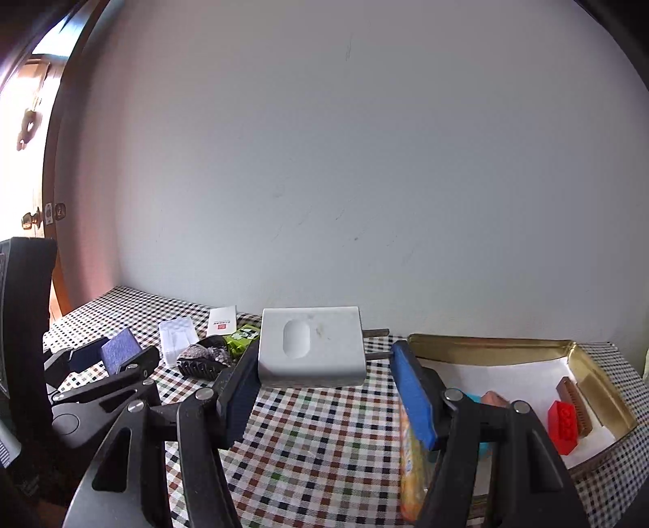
How far is the white plug adapter at pixel (312, 345) from me, looking through this camera? (Unit: m) 0.104 m
How far is the open gold tin at pixel (486, 347) from where the picture was taken? (Unit: m) 0.253 m
The open gold tin at pixel (486, 347) to the white plug adapter at pixel (312, 345), how far? (Unit: m) 0.258 m
For this photo, is the purple box at pixel (121, 348) or the point at (181, 310) closer to the camera? the purple box at pixel (121, 348)
Range to the point at (336, 74)? (Unit: m) 0.252 m
What's the straight distance from the purple box at pixel (121, 348) over to the point at (181, 310)? (Unit: m) 0.258 m
How far back from the lens is the point at (520, 335)? (Unit: m) 0.315 m
